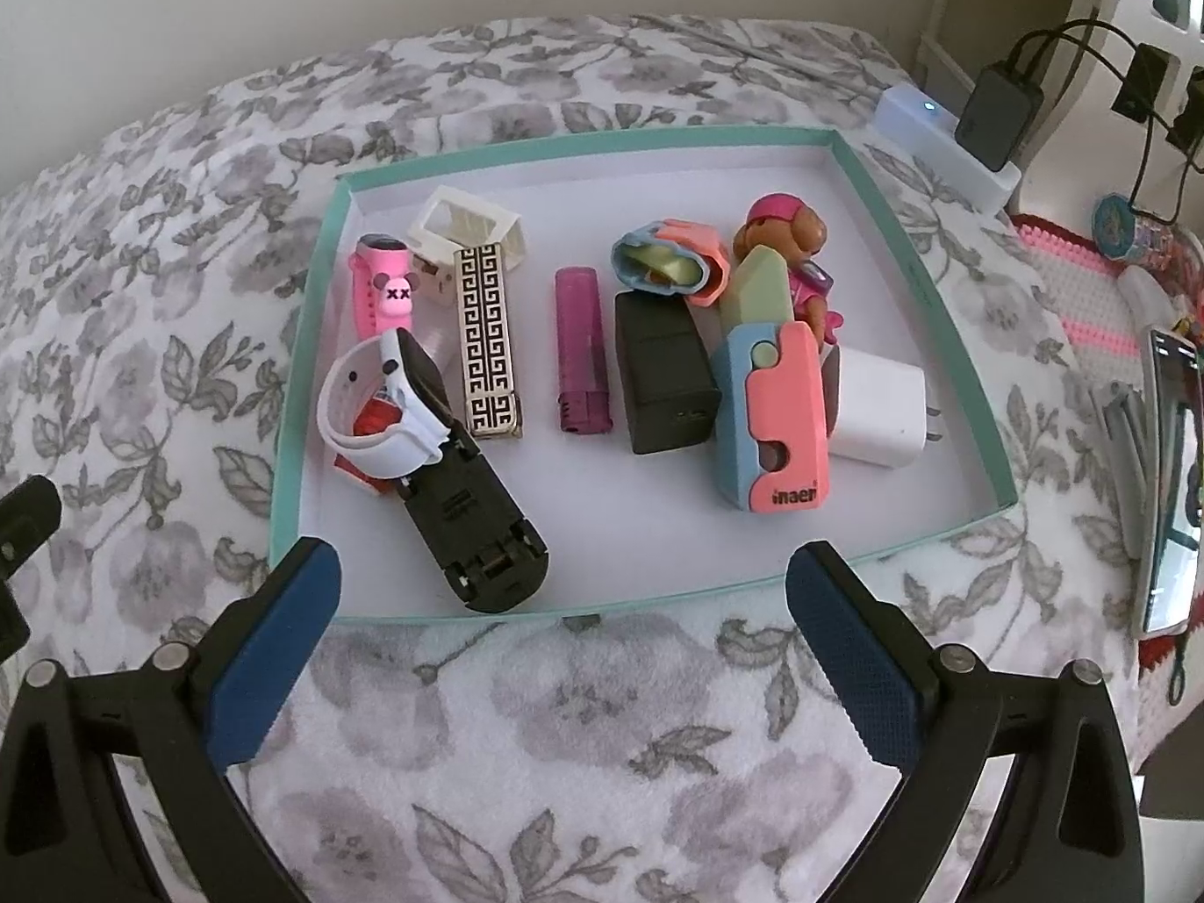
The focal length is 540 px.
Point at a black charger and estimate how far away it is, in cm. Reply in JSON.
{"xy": [664, 385], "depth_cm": 17.8}
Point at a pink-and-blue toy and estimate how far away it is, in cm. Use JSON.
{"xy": [778, 420], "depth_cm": 18.1}
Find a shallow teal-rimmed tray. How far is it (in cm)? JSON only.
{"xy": [898, 307], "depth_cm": 23.3}
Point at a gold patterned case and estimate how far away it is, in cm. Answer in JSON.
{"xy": [489, 346], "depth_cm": 20.9}
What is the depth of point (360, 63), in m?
0.40
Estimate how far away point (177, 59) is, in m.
0.42
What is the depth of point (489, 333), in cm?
21.0
